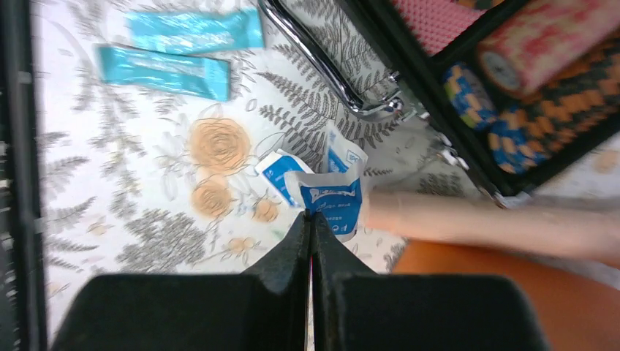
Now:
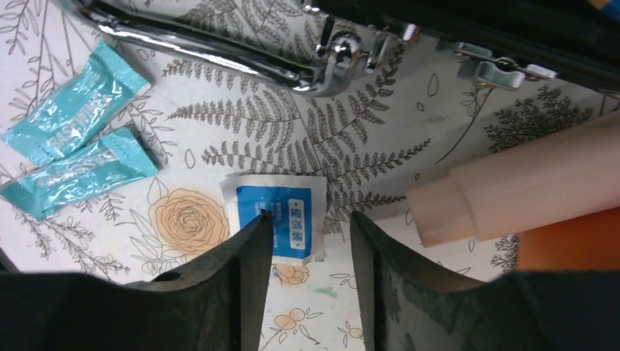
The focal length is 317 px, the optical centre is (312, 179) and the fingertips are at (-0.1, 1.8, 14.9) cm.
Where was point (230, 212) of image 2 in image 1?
[254, 152]
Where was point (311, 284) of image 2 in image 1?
[273, 225]
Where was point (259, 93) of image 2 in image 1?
[321, 93]
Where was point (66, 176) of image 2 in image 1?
[155, 66]
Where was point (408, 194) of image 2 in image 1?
[368, 195]
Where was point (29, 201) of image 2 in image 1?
[110, 66]
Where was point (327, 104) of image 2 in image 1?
[353, 122]
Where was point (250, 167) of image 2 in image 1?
[286, 131]
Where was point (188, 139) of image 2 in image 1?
[260, 93]
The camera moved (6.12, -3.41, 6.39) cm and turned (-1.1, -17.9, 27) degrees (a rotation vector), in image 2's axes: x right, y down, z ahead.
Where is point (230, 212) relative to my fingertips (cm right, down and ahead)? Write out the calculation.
Match in image 1: (254, 152)
Lens distortion: small
Corrected for the turn = (254, 152) rotated by (1.1, 17.9, -27) degrees = (343, 152)
Disparity in x = 343 - 230 = 113 px
Pixels from centre = 343 - 312 = 31 px
Depth = (focal length * move right - pixels from centre * move ahead) / disparity = (317 * 6.12 - 31 * 6.39) / 113 = (1940.04 - 198.09) / 113 = 1741.95 / 113 = 15.4 cm
Right of the camera = (x - centre x) * depth / focal length = (230 - 312) * 15.4 / 317 = -4.0 cm
Down from the camera = (y - centre y) * depth / focal length = (212 - 179) * 15.4 / 317 = 1.6 cm
From the fingertips = (right, down, depth) - fingertips = (-4.0, 1.6, 15.4) - (-0.1, 1.8, 14.9) = (-3.9, -0.2, 0.5) cm
Between the fingers? maybe
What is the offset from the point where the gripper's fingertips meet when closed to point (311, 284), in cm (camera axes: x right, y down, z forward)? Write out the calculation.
Match in image 1: (273, 225)
Lens distortion: small
Corrected for the turn = (273, 225) rotated by (1.1, 17.9, -27) degrees = (394, 209)
Disparity in x = 394 - 311 = 83 px
Pixels from centre = 394 - 312 = 82 px
Depth = (focal length * move right - pixels from centre * move ahead) / disparity = (317 * 6.12 - 82 * 6.39) / 83 = (1940.04 - 523.98) / 83 = 1416.06 / 83 = 17.1 cm
Right of the camera = (x - centre x) * depth / focal length = (311 - 312) * 17.1 / 317 = -0.1 cm
Down from the camera = (y - centre y) * depth / focal length = (284 - 179) * 17.1 / 317 = 5.7 cm
From the fingertips = (right, down, depth) - fingertips = (-0.1, 5.7, 17.1) - (-0.1, 1.8, 14.9) = (0.0, 3.9, 2.2) cm
Between the fingers? no
